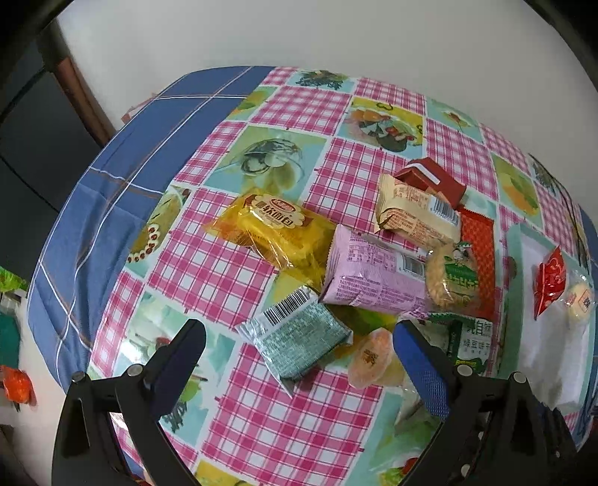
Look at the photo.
Lengthwise, the yellow packet at (291, 237) comes in at around 3.3 in.
Edge to edge, the yellow packet at (291, 237) spans 1.9 in.
The estimated depth of the barcode packet at (295, 331) from the camera is 6.1 in.
In camera coordinates, the yellow packet at (291, 237) has a depth of 6.5 in.
In camera coordinates, the pink packet at (368, 276) has a depth of 5.9 in.
Straight-line distance, the pink packet at (368, 276) to the barcode packet at (295, 331): 2.5 in.
